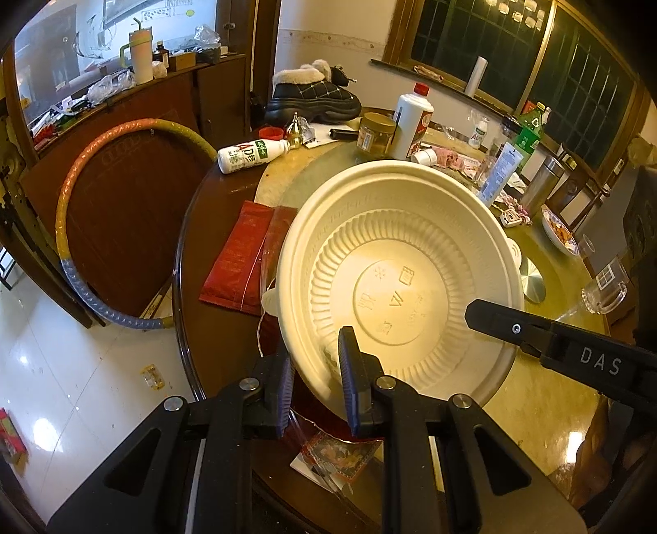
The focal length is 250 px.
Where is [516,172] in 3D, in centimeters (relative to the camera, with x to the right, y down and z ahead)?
(67.8, -32.7, 61.3)

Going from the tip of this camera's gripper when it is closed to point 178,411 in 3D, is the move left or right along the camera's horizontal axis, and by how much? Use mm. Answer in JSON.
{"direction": "left", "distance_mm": 43}

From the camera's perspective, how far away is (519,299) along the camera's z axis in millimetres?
117

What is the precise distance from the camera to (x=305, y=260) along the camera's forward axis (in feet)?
0.377

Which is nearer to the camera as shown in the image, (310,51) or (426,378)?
(426,378)

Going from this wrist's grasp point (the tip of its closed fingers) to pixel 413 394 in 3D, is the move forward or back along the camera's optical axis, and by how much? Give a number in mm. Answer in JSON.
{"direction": "back", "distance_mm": 59}

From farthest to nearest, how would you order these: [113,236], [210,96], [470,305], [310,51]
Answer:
[310,51] → [210,96] → [113,236] → [470,305]

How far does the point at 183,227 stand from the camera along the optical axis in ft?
1.180

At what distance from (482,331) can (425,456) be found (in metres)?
0.104

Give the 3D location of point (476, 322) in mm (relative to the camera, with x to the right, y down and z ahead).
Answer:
(95, 32, 127)

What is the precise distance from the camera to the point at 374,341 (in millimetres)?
144

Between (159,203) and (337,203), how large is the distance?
1.125m

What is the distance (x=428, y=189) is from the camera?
0.455 feet

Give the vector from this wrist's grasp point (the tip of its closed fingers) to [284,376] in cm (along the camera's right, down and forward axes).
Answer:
(-1.1, 0.4, -4.4)

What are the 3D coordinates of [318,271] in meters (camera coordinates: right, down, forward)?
(0.001, 0.001, 0.136)

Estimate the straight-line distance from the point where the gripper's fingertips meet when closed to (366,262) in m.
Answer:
0.055

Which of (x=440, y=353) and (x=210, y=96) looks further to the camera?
(x=210, y=96)

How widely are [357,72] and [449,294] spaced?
69.09 inches

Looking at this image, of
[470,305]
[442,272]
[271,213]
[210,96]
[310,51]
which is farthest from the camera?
[310,51]

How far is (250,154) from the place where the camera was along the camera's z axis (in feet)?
1.394

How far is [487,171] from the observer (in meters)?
0.485

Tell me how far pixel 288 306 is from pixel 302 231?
34 millimetres

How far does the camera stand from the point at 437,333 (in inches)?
5.85

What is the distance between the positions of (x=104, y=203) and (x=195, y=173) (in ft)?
1.686

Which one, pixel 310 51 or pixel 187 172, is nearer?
pixel 187 172

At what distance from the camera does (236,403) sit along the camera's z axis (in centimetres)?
6.9

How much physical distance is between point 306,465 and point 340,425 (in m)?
0.074
